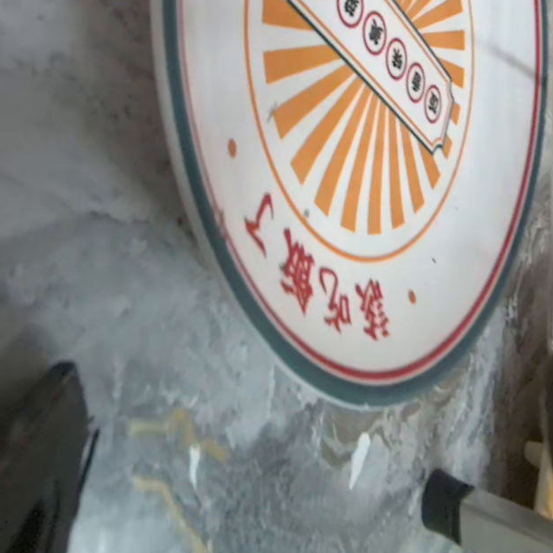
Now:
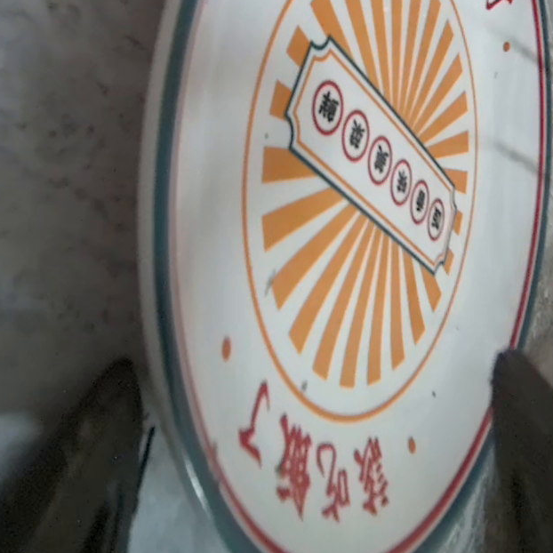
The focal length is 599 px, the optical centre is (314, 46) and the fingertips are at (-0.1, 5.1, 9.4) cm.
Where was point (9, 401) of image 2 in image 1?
[49, 155]
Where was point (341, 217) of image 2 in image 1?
[338, 74]
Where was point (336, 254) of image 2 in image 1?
[334, 107]
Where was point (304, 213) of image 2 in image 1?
[303, 61]
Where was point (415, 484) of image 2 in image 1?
[414, 328]
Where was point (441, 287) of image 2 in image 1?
[440, 168]
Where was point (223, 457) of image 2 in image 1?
[230, 226]
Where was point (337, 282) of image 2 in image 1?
[336, 132]
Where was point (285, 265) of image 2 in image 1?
[286, 102]
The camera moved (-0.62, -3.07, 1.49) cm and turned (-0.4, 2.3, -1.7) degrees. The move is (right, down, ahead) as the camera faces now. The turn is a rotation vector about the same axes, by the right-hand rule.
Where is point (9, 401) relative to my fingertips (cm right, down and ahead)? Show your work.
Same point in image 1: (49, 155)
Lens distortion: small
With the camera's turn undone = (49, 155) rotated by (0.4, -2.3, 1.7) degrees = (17, 144)
Parallax in y = 144 - 401 = -257 px
Pixels from centre = 144 - 46 = 98 px
Depth = (focal length * move down - pixels from centre * move ahead) / parallax = (599 * (-3.07) - 98 * 1.49) / (-257) = (-1838.93 - 146.02) / (-257) = -1984.95 / (-257) = 7.7 cm
Right of the camera ~ -3.9 cm
Down from the camera ~ 4.3 cm
From the fingertips = (right, down, depth) - fingertips = (-3.9, 4.3, 7.7) - (-0.1, 5.1, 9.4) = (-3.8, -0.8, -1.7) cm
If I closed now, would that point be between the fingertips? maybe
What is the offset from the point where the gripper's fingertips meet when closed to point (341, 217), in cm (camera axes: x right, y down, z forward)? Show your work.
Same point in image 1: (338, 74)
Lens distortion: small
With the camera's turn undone = (338, 74) rotated by (0.4, -2.3, 1.7) degrees = (313, 70)
Parallax in y = 70 - 217 = -147 px
Pixels from centre = 70 - 46 = 24 px
Depth = (focal length * move down - pixels from centre * move ahead) / parallax = (599 * (-3.07) - 24 * 1.49) / (-147) = (-1838.93 - 35.76) / (-147) = -1874.69 / (-147) = 12.8 cm
Right of the camera ~ 0.6 cm
Down from the camera ~ 3.4 cm
From the fingertips = (right, down, depth) - fingertips = (0.6, 3.4, 12.8) - (-0.1, 5.1, 9.4) = (0.7, -1.7, 3.4) cm
If I closed now, would that point be between the fingertips? no
